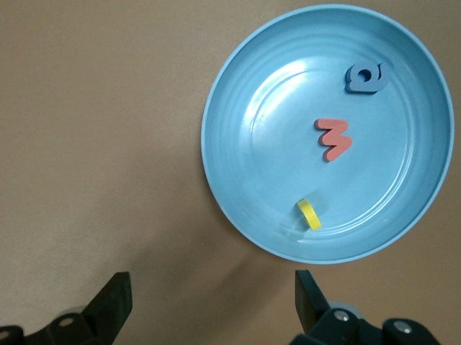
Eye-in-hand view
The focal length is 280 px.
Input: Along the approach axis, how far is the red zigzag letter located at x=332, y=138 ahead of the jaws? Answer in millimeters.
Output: roughly 73 mm
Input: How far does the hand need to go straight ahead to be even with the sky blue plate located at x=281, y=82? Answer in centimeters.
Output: roughly 7.8 cm
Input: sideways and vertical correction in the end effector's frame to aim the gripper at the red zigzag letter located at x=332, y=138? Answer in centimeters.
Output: right 9.4 cm / up 8.1 cm
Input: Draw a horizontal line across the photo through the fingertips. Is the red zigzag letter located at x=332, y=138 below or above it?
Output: above
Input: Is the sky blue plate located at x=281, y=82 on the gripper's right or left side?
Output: right
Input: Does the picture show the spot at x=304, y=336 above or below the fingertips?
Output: below
